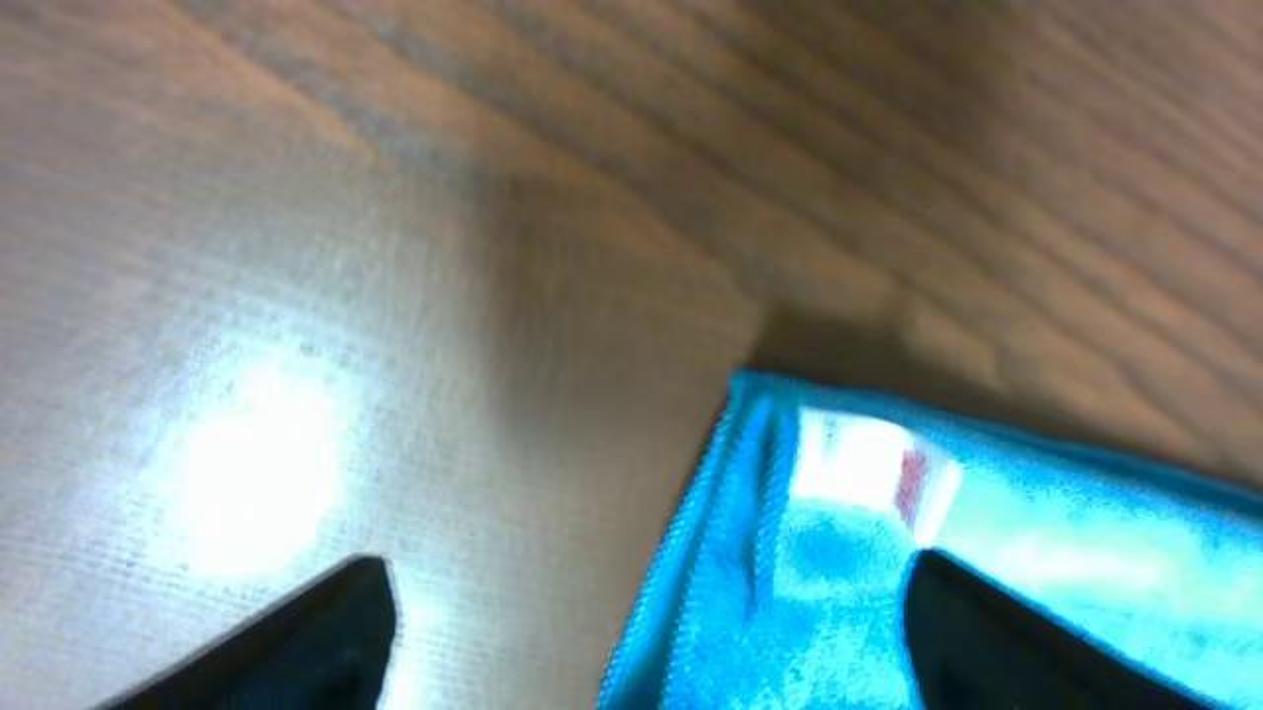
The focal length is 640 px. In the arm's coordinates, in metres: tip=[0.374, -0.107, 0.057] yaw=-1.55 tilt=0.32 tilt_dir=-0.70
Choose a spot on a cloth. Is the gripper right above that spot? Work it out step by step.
Cloth: at (1115, 539)
Spot straight below the gripper: (574, 433)
Error right in the image ≈ 0.140 m
Error up in the image ≈ -0.029 m
Image right, in the arm's axes = (cos(yaw), sin(yaw)) = (cos(-1.55), sin(-1.55)) = (0.021, -1.000)
Image up, in the arm's axes = (-sin(yaw), cos(yaw)) = (1.000, 0.021)
Move = error right × image right + error up × image up = 0.140 × (0.021, -1.000) + (-0.029) × (1.000, 0.021) = (-0.026, -0.141) m
Target = tip + move = (0.374, -0.107) + (-0.026, -0.141) = (0.348, -0.248) m
Length of the move = √((-0.026)² + (-0.141)²) = 0.143 m
Lined up (within 0.02 m)? 0.143 ≥ 0.02, so no
